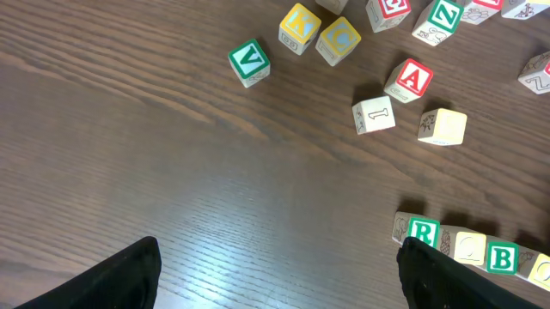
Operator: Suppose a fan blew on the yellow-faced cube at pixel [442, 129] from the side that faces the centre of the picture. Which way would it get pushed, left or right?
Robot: right
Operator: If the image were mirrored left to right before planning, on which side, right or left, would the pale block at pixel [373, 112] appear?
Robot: left
